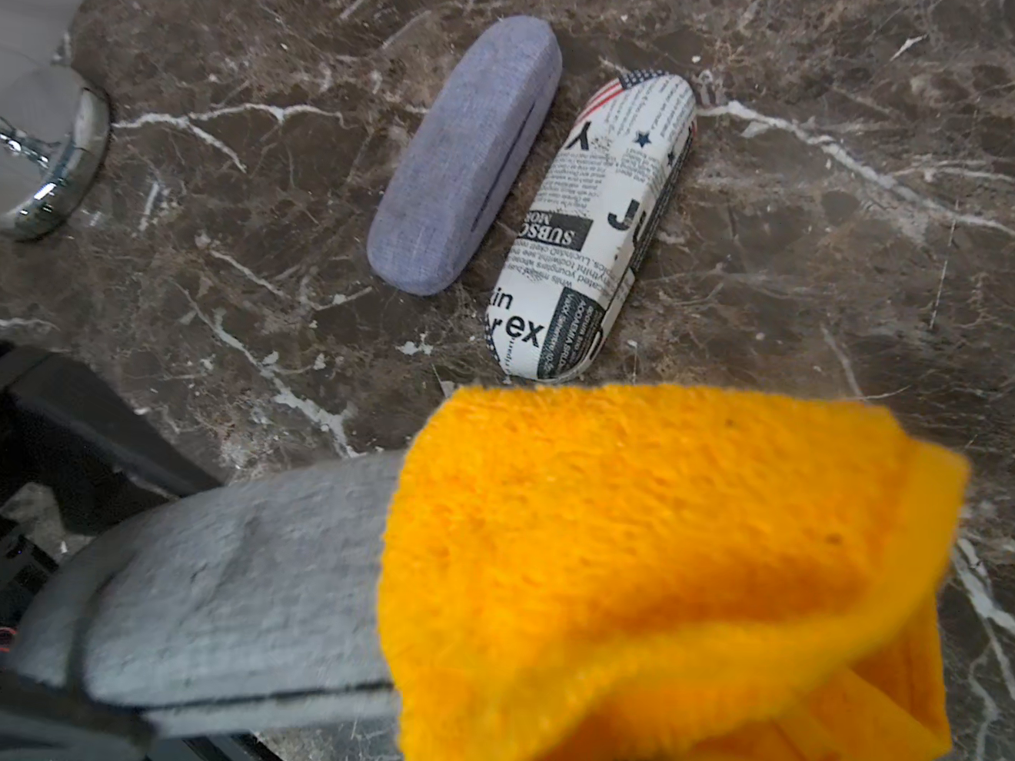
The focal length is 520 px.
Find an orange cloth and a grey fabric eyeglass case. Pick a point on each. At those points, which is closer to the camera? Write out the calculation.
Orange cloth: at (663, 563), depth ≈ 7.0 cm
Grey fabric eyeglass case: at (483, 121), depth ≈ 27.3 cm
Depths: 7.0 < 27.3
Closer to the camera: orange cloth
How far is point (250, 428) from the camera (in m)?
0.328
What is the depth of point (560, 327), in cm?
24.0
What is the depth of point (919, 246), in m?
0.235
